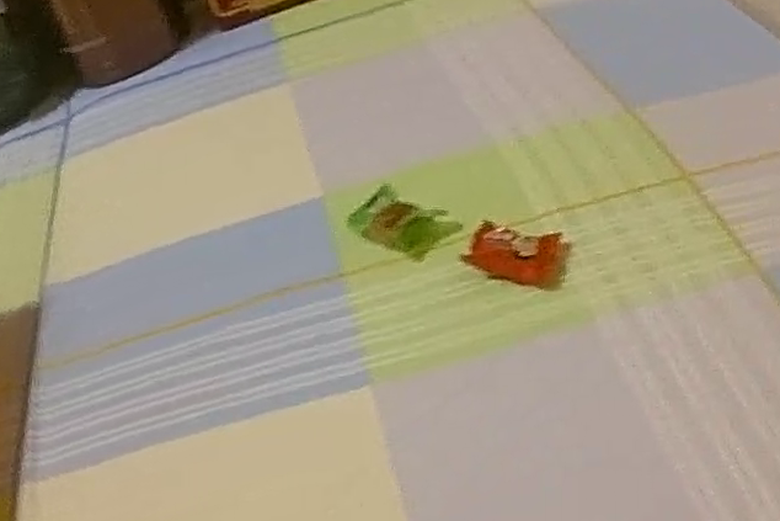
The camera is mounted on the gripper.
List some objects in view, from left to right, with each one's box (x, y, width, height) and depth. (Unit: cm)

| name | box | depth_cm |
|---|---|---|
| green wrapped candy | [347, 184, 116, 76] | 44.2 |
| red wrapped candy | [463, 222, 105, 66] | 40.1 |

